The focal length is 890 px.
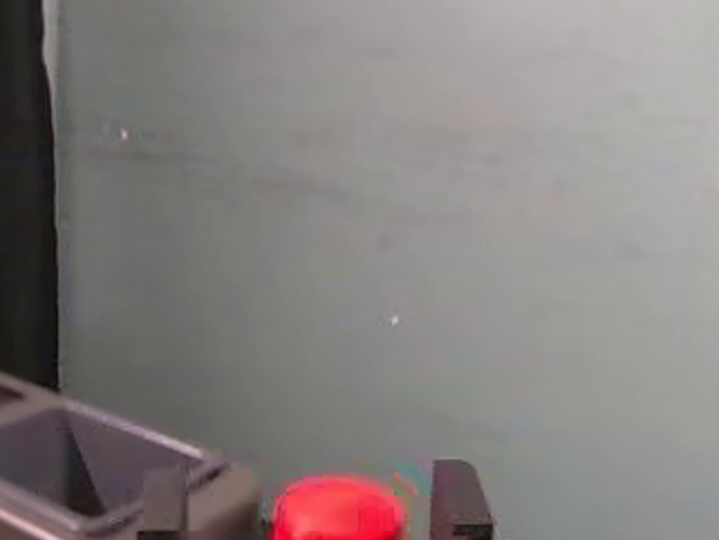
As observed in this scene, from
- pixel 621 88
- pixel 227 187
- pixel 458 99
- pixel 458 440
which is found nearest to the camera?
pixel 621 88

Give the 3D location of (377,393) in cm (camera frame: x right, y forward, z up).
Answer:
(1.4, 81.8, -10.9)

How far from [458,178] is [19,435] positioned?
0.540m

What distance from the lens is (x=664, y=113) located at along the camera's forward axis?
0.664 m

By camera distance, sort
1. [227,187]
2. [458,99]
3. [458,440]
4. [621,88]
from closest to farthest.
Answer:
[621,88] → [458,99] → [458,440] → [227,187]

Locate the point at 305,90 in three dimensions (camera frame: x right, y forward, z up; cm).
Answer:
(-4.9, 78.9, 16.3)

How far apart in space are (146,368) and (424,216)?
14.29 inches

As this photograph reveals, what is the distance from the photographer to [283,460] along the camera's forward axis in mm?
879

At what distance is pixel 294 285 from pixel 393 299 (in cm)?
10.0

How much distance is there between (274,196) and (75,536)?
0.641 metres

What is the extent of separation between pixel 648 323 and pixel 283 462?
372mm

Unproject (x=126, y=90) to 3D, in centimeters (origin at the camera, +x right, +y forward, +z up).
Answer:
(-24.1, 88.2, 18.5)

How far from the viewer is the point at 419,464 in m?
0.814

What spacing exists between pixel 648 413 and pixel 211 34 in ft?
1.641

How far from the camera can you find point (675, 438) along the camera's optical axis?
70.9 centimetres

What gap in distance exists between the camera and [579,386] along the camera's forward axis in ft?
2.410

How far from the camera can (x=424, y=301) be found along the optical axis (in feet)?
2.556

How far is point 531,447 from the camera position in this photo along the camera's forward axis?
0.763 meters

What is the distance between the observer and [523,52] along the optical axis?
69.8cm

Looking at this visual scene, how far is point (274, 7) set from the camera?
0.786 metres

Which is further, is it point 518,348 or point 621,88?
point 518,348

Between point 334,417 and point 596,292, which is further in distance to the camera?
point 334,417

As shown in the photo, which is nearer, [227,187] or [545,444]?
[545,444]
